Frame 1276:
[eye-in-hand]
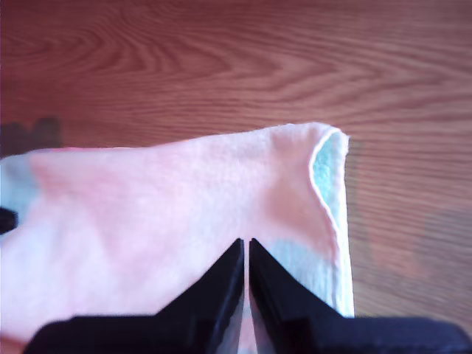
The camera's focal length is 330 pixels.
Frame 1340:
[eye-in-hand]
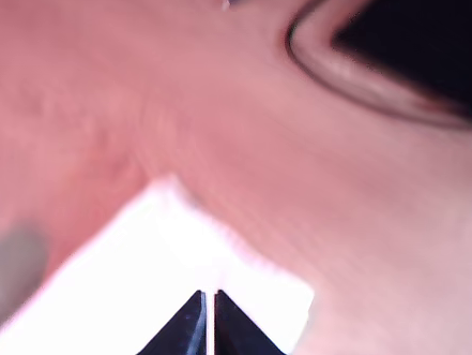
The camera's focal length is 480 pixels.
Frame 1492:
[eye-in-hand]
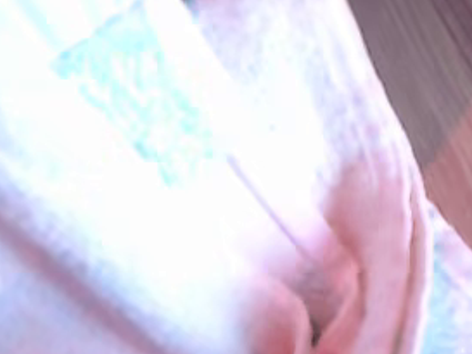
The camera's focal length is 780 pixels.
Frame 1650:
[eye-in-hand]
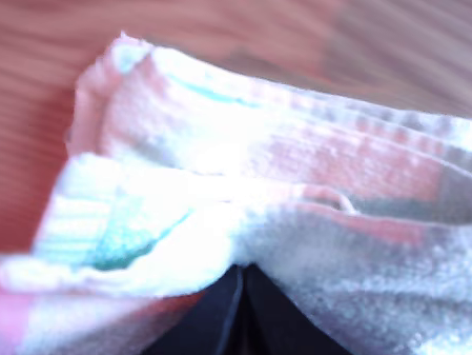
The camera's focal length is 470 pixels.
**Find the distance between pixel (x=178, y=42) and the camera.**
Around 0.125 m.

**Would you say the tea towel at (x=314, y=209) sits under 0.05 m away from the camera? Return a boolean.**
False

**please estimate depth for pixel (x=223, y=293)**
Around 0.106 m.

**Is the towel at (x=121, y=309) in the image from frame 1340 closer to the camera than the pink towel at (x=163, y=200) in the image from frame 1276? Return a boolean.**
False

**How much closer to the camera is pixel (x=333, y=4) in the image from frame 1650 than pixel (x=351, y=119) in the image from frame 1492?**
0.036 m.

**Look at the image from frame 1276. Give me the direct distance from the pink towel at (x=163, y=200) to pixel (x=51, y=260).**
Around 0.079 m.

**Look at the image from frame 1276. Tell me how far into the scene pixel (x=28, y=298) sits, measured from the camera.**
Around 0.192 m.

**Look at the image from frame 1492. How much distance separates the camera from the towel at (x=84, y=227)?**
Around 0.140 m.

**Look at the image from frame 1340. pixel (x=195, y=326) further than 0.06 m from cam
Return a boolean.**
True

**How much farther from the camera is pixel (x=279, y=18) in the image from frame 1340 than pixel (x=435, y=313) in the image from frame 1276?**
0.238 m.

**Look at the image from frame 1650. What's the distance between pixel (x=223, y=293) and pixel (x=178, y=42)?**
Around 0.065 m.

